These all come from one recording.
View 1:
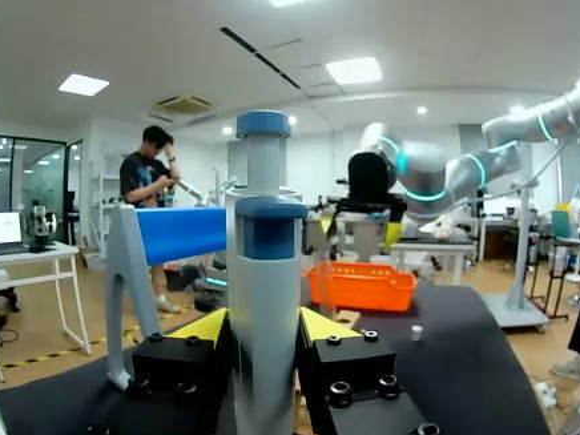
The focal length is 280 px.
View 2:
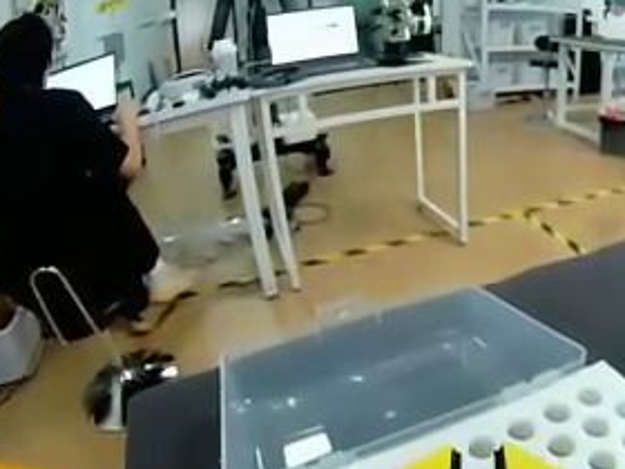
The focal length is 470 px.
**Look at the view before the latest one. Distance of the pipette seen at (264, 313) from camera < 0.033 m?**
no

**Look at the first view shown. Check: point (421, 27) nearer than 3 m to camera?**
yes

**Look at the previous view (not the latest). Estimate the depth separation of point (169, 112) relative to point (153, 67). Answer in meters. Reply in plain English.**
Close to 1.64 m.

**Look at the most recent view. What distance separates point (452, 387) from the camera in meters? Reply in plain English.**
0.20 m or so.

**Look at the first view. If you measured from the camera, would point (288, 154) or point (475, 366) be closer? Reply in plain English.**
Looks like point (475, 366).

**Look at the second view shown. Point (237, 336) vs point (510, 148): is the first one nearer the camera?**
yes

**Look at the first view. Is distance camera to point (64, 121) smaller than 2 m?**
no

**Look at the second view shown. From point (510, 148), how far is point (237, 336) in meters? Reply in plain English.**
2.23 m

